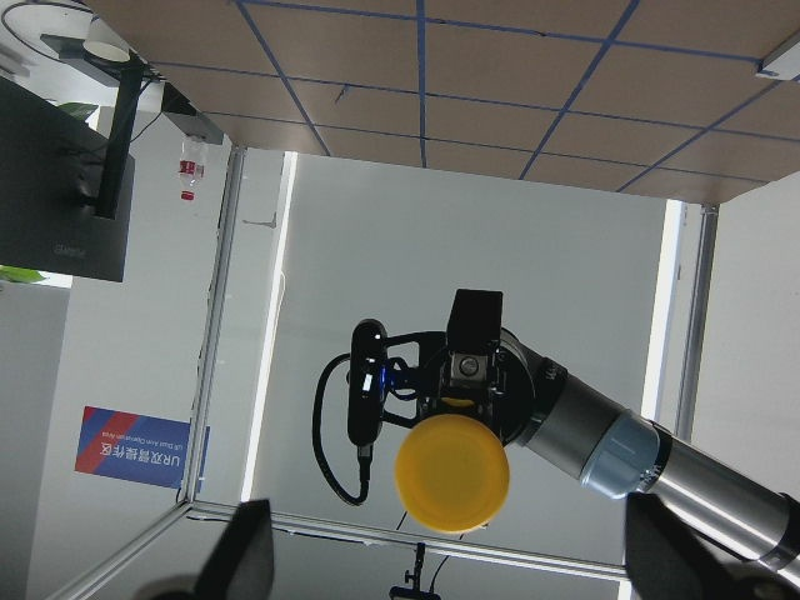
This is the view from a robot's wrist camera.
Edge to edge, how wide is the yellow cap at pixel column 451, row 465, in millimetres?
40

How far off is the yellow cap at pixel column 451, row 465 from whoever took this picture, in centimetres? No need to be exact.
20

